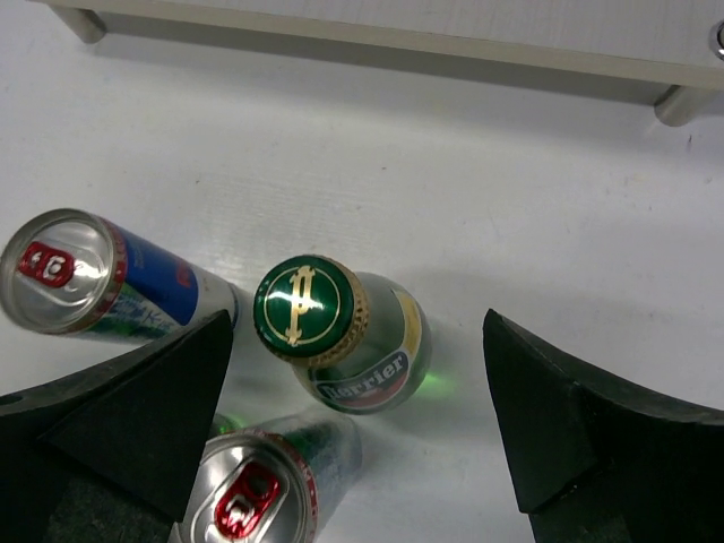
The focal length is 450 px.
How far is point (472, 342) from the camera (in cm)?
28.1
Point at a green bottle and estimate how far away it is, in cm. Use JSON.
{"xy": [351, 330], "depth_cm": 10.6}
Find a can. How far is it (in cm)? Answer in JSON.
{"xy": [79, 276], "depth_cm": 17.5}
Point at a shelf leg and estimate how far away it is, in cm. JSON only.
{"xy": [84, 22], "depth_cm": 35.4}
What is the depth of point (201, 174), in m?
0.33
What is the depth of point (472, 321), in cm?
28.4
